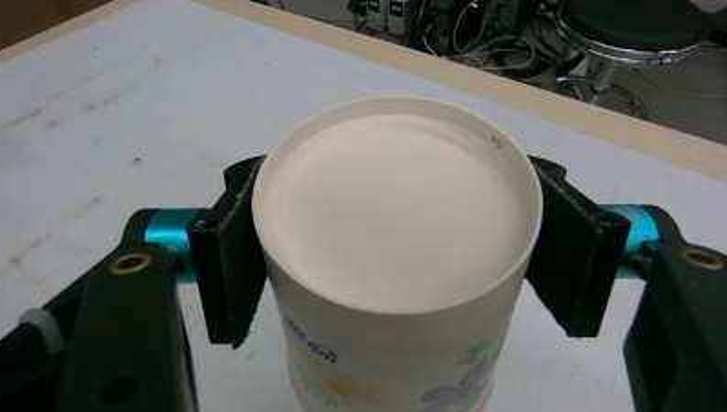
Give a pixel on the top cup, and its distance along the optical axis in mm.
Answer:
(396,259), 77 mm

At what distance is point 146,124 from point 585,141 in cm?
41.5

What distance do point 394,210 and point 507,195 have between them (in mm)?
25

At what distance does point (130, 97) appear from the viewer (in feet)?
1.386

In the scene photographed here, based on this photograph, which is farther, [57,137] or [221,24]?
[221,24]

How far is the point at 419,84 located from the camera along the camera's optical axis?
40.9cm

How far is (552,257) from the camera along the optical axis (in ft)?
0.288

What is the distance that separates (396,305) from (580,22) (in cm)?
105.2

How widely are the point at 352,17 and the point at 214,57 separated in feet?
5.091

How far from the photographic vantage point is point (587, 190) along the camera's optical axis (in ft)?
1.023

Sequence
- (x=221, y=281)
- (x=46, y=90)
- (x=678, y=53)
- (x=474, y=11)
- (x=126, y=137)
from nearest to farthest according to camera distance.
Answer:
(x=221, y=281), (x=126, y=137), (x=46, y=90), (x=678, y=53), (x=474, y=11)

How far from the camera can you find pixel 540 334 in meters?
0.243

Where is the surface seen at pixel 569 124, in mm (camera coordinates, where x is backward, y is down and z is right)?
(-371, -76, 193)

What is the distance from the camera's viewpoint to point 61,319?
6.4 cm

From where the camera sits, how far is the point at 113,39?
0.508m

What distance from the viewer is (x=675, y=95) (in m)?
1.420

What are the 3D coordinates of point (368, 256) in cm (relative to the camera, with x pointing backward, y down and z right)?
(-7.7, 1.0, 0.1)

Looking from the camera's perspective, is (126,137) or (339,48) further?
(339,48)
